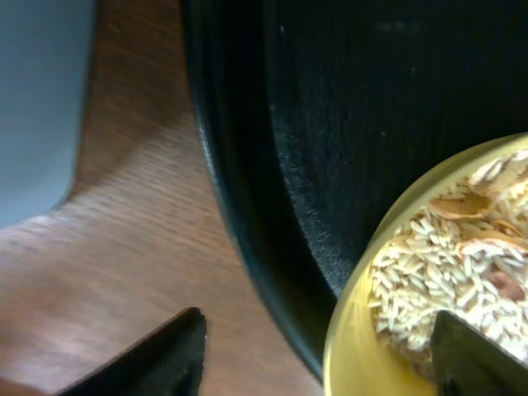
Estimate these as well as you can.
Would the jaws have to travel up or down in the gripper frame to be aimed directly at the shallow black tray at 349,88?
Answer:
Up
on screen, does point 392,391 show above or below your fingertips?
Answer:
Below
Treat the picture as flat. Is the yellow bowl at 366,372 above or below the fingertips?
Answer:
Below
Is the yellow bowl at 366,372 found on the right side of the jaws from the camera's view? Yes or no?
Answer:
Yes
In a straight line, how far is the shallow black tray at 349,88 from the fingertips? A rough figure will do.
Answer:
0.07 m
